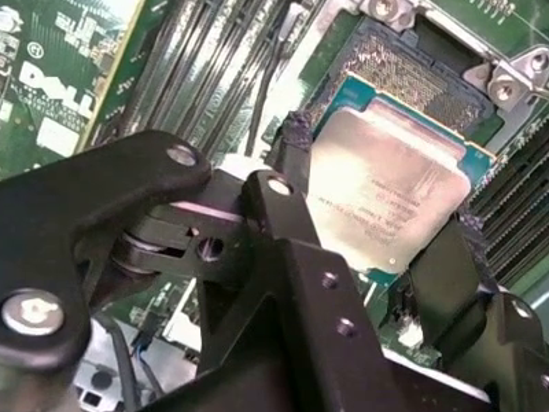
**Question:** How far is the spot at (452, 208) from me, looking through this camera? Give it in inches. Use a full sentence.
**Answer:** From the lens, the spot at (452, 208) is about 5.7in away.

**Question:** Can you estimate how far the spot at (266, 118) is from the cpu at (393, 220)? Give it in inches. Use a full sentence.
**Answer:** Between the cpu at (393, 220) and the spot at (266, 118), the distance is 2.5in.

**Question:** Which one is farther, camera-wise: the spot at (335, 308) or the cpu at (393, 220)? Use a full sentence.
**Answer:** Ranking the spot at (335, 308) and the cpu at (393, 220) by depth, the farther comes out as the cpu at (393, 220).

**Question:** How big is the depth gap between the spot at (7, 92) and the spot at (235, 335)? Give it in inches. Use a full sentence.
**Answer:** The front-to-back separation from the spot at (235, 335) back to the spot at (7, 92) is 4.2in.

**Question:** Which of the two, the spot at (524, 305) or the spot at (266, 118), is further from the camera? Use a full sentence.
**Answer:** Comparing the spot at (524, 305) with the spot at (266, 118), the object at greater depth is the spot at (266, 118).

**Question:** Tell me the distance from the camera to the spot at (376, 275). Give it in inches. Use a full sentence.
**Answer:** The image puts the spot at (376, 275) at a depth of 6.3in.

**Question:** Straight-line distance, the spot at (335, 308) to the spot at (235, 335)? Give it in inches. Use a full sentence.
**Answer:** Going straight from the spot at (335, 308) to the spot at (235, 335) covers 0.9in.

